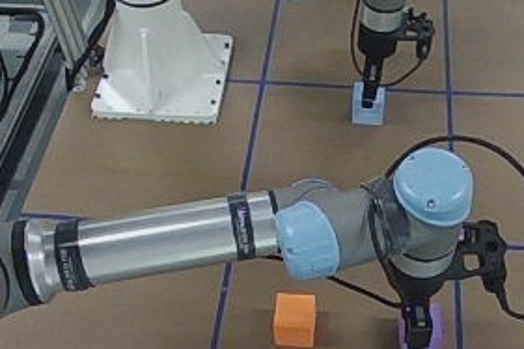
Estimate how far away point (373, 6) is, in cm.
117.5
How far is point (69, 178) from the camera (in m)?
1.316
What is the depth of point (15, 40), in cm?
267.0
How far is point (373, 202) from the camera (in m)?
0.660
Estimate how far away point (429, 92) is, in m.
1.469
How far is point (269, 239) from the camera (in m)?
0.771
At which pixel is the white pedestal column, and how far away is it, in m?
(157, 62), 1.364 m
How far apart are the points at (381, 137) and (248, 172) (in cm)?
27.7
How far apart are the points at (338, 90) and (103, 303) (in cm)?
66.1
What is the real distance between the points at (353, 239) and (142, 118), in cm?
88.6
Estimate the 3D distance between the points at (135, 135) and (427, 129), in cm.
59.2
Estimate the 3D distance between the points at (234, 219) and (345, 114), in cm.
70.9
